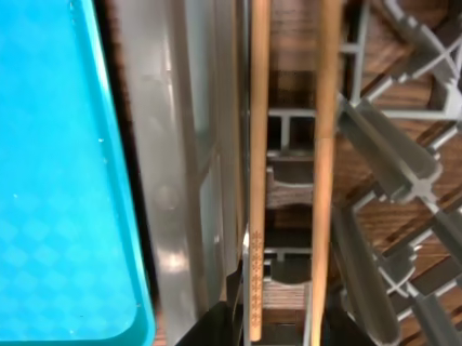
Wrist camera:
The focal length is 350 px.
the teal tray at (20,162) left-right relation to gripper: Left
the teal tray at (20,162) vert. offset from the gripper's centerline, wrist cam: 1.3 centimetres up
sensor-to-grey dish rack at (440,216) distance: 17.3 centimetres
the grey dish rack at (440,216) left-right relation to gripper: Right
